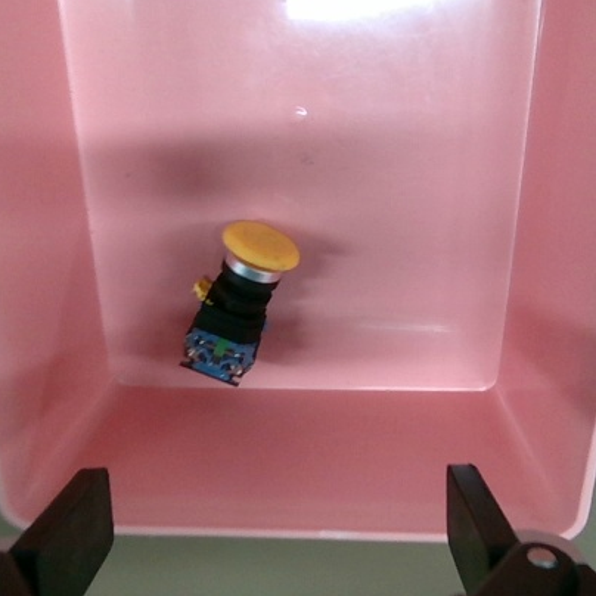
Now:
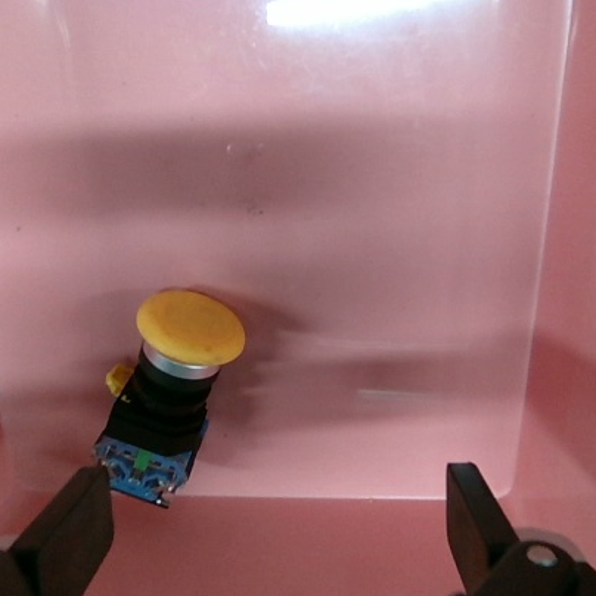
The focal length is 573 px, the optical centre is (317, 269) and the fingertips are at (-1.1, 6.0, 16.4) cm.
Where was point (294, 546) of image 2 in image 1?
[331, 419]
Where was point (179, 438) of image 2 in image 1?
[248, 330]
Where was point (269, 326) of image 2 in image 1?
[314, 250]
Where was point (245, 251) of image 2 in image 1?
[298, 193]
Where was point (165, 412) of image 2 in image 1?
[240, 309]
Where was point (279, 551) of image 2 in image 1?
[320, 421]
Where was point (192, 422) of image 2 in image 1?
[258, 319]
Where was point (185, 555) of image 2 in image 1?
[250, 423]
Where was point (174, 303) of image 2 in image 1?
[248, 228]
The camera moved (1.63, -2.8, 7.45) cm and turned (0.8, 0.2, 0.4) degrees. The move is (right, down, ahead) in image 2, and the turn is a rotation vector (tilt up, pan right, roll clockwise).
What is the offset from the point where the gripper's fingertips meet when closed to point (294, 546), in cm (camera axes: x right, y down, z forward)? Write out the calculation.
Match in image 1: (331, 419)
Lens distortion: small
Corrected for the turn = (331, 419) rotated by (-0.8, -0.2, -0.4) degrees = (330, 427)
Shift in y = 427 - 546 = -119 px
Pixels from centre = 427 - 269 = 158 px
Depth = (focal length * move down - pixels from centre * move ahead) / shift = (573 * (-2.8) - 158 * 7.45) / (-119) = (-1604.4 - 1177.1) / (-119) = -2781.5 / (-119) = 23.4 cm
Right of the camera = (x - centre x) * depth / focal length = (294 - 317) * 23.4 / 573 = -0.9 cm
Down from the camera = (y - centre y) * depth / focal length = (546 - 269) * 23.4 / 573 = 11.3 cm
Offset = (right, down, depth) - fingertips = (-0.9, 11.3, 23.4) - (-1.1, 6.0, 16.4) = (0.2, 5.3, 7.0) cm
Is that point where the fingertips would close? no
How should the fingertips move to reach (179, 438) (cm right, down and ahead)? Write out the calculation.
Match in image 1: (248, 330)
Lens distortion: small
Corrected for the turn = (248, 330) rotated by (-0.8, -0.2, -0.4) degrees = (246, 339)
Shift in y = 339 - 438 = -99 px
Pixels from centre = 339 - 269 = 70 px
Depth = (focal length * move down - pixels from centre * move ahead) / shift = (573 * (-2.8) - 70 * 7.45) / (-99) = (-1604.4 - 521.5) / (-99) = -2125.9 / (-99) = 21.5 cm
Right of the camera = (x - centre x) * depth / focal length = (179 - 317) * 21.5 / 573 = -5.2 cm
Down from the camera = (y - centre y) * depth / focal length = (438 - 269) * 21.5 / 573 = 6.3 cm
Offset = (right, down, depth) - fingertips = (-5.2, 6.3, 21.5) - (-1.1, 6.0, 16.4) = (-4.1, 0.3, 5.1) cm
Is that point where the fingertips would close? no
